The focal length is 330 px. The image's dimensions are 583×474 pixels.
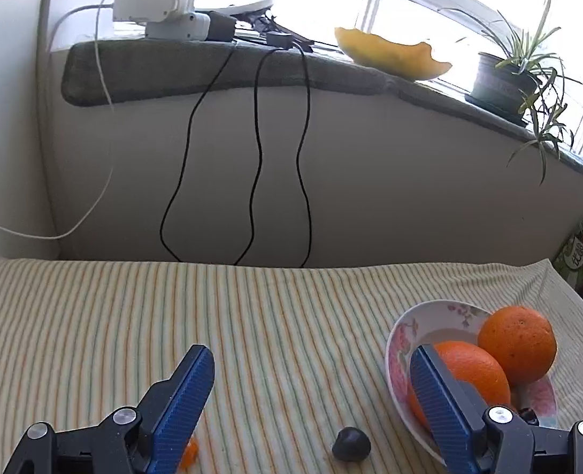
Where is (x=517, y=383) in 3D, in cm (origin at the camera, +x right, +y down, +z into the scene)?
(17.9, 11.3, 19.7)

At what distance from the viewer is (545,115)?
0.365m

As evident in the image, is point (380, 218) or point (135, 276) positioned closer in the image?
point (135, 276)

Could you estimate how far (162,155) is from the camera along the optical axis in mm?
377

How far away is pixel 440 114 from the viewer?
1.401 ft

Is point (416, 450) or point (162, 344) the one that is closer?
point (416, 450)

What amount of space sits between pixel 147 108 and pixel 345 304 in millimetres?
313

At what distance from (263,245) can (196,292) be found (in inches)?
9.13

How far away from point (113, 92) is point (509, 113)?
0.628 m

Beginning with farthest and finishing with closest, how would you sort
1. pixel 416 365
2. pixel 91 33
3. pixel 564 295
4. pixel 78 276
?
pixel 564 295
pixel 91 33
pixel 78 276
pixel 416 365

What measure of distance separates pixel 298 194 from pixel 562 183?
0.612m

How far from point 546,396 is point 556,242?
27.64 inches

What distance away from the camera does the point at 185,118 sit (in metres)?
0.360

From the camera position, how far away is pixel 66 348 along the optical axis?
19.5 centimetres

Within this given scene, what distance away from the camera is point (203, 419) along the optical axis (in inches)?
7.20

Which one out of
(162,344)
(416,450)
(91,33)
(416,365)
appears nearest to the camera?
(416,365)

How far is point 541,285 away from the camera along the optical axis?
377mm

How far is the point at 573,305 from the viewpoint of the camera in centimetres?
35.3

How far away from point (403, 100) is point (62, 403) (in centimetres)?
49.1

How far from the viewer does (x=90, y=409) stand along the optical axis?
0.165 metres

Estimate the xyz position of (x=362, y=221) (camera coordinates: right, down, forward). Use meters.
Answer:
(0.113, -0.025, 0.519)

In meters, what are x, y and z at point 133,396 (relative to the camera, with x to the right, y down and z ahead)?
(-0.108, 0.103, 0.183)

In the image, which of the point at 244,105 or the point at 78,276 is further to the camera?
the point at 244,105
